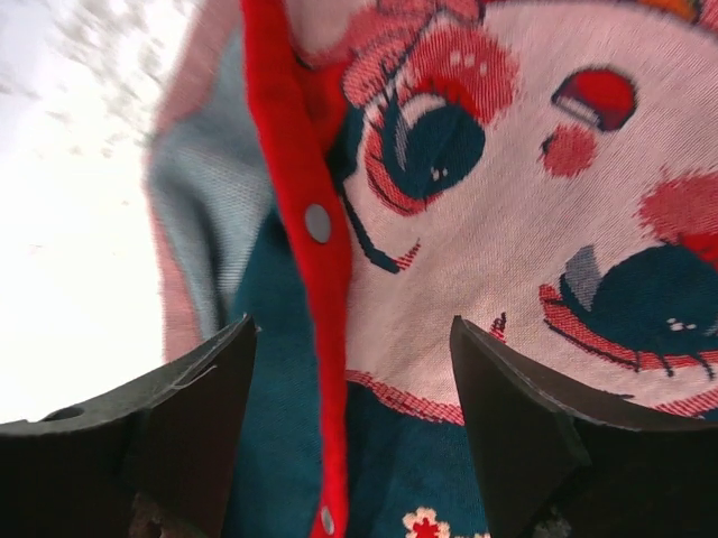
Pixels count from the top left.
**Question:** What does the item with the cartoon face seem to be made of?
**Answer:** Soft fabric

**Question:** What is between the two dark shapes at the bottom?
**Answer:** It is a printed piece of cloth with a bright red edge.

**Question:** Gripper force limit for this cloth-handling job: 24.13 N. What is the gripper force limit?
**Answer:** The gripper force limit is 24.13 N.

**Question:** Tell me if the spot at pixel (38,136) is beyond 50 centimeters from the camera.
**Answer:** No

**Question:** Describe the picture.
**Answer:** Two black gripper fingers are positioned over a red-edged cloth printed with a large-eyed cartoon face, lying on a white surface.

